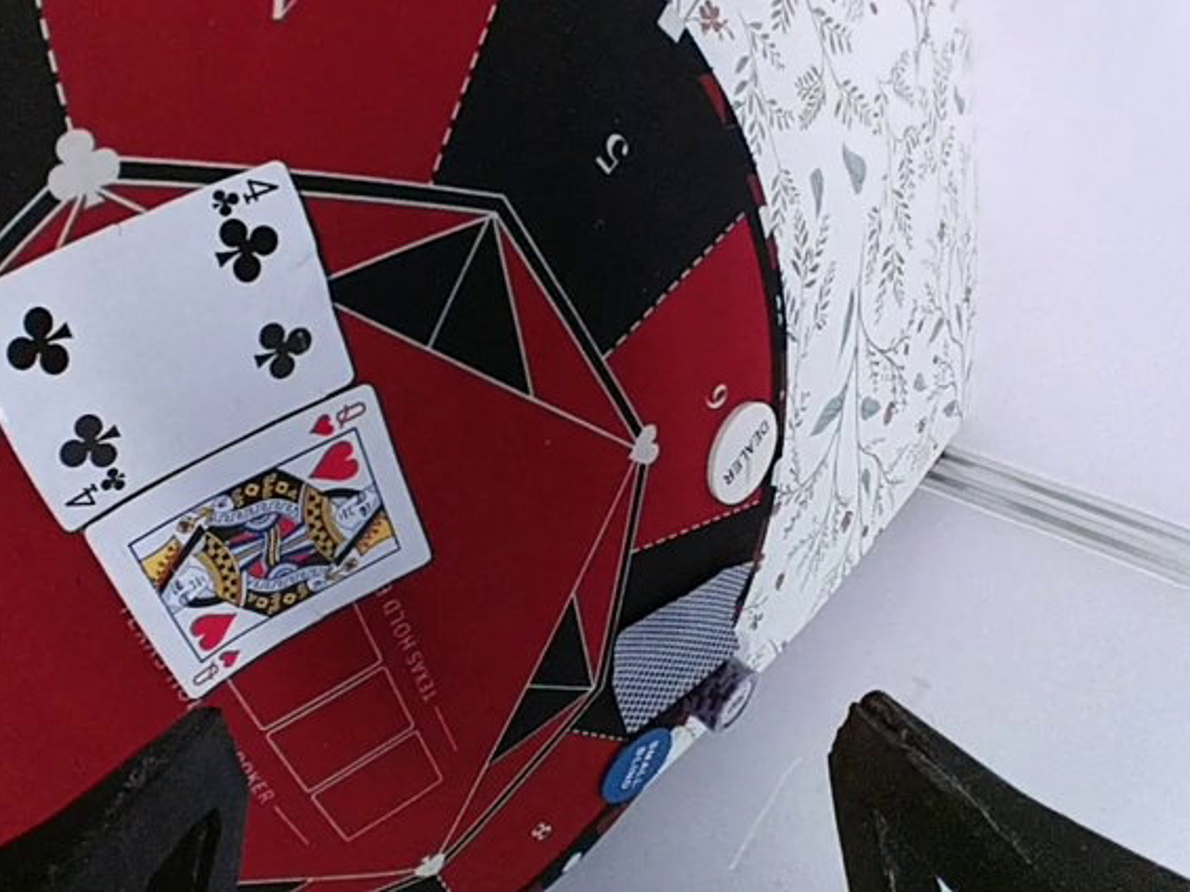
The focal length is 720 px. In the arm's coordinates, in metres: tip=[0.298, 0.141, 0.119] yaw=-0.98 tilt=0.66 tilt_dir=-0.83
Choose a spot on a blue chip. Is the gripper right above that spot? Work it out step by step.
Blue chip: pixel (635, 766)
Where the gripper would land: (272, 477)
Offset right in the image ~ 0.143 m
Offset up in the image ~ -0.216 m
Image right, in the arm's axes = (cos(yaw), sin(yaw)) = (cos(-0.98), sin(-0.98)) = (0.557, -0.830)
Image up, in the arm's axes = (-sin(yaw), cos(yaw)) = (0.830, 0.557)
Move = offset right * image right + offset up * image up = 0.143 * (0.557, -0.830) + (-0.216) * (0.830, 0.557) = (-0.100, -0.239) m
New position = tip + move = (0.298, 0.141) + (-0.100, -0.239) = (0.198, -0.098) m
Distance to move = sqrt((-0.100)**2 + (-0.239)**2) = 0.259 m
Lined up (within 0.02 m)? 0.259 >= 0.02, so no
